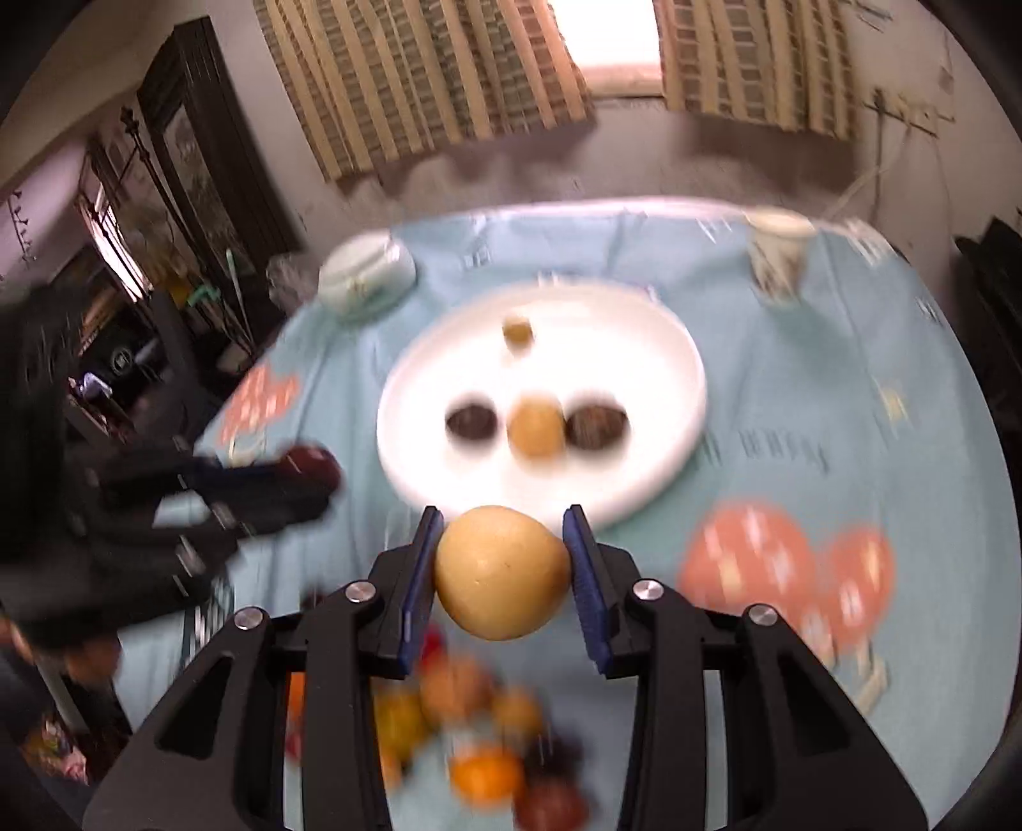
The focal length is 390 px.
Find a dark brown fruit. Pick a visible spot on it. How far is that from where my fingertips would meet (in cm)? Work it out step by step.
Where the fingertips would meet: pixel (509, 526), depth ~ 12.9 cm
Dark brown fruit: pixel (594, 425), depth ~ 25.1 cm
Ahead = object depth - fingertip depth = 25.1 - 12.9 = 12.2 cm
Right of the fingertips ~ 5.6 cm
Down from the fingertips ~ -3.2 cm
Total distance = sqrt(ahead**2 + right**2 + down**2) = sqrt(12.2**2 + 5.6**2 + (-3.2)**2) = 13.8 cm
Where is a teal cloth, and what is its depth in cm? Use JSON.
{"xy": [803, 373], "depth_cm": 25.4}
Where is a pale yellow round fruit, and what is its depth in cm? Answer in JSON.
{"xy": [502, 569], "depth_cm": 9.0}
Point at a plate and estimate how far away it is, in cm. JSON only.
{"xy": [605, 339], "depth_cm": 33.4}
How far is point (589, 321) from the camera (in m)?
0.347
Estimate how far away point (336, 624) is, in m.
0.067
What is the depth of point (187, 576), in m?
0.079
